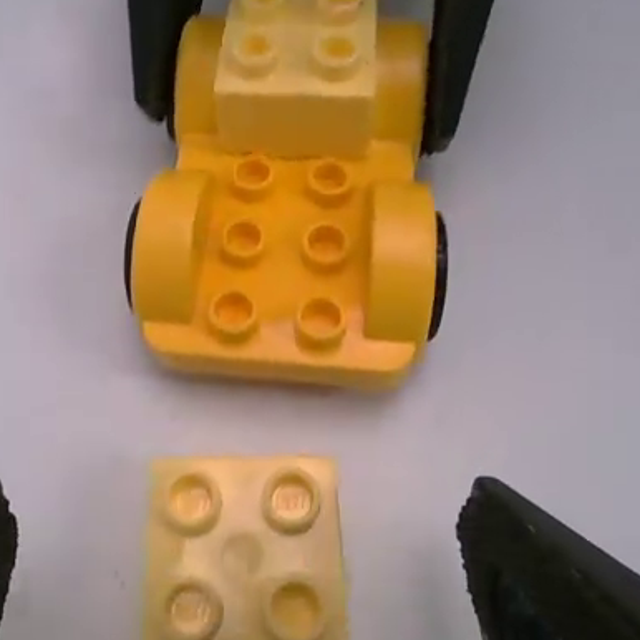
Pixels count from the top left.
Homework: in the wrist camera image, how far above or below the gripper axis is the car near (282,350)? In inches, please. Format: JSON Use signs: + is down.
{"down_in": -0.3}
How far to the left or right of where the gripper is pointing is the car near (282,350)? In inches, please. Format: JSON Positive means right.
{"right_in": 0.4}
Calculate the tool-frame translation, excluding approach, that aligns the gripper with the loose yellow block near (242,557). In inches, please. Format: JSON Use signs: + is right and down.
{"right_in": 0.1, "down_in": 0.5}
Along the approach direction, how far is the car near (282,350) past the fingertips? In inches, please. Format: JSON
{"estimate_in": 1.3}
